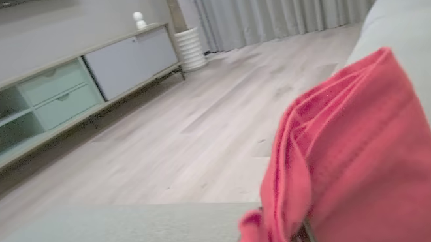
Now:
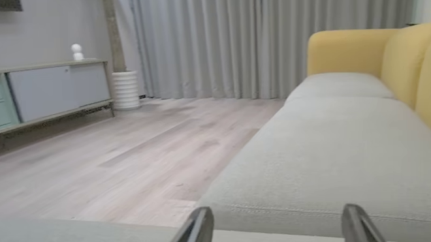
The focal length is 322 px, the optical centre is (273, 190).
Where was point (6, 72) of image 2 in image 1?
[82, 55]
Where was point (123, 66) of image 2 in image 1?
[184, 25]
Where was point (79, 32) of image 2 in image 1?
out of view
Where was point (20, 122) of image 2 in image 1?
[105, 101]
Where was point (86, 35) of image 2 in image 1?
[143, 0]
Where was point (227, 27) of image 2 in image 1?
out of view
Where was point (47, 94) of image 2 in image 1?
[121, 69]
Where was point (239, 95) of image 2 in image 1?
[305, 30]
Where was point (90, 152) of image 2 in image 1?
[171, 119]
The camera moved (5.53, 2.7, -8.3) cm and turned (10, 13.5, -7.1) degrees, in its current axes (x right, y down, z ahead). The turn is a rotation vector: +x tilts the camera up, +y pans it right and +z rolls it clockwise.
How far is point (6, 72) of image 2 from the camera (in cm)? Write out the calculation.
Match in image 1: (82, 55)
Lens distortion: too large to triangulate
Estimated depth ≈ 190.8 cm
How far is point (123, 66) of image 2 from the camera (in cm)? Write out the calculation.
Match in image 1: (184, 25)
Lens distortion: small
Corrected for the turn = (184, 25) rotated by (-10, -13.5, 7.1) degrees = (125, 66)
Parallax in x = 125 − 123 = 2 px, too small to triangulate
Estimated depth ≈ 318.5 cm
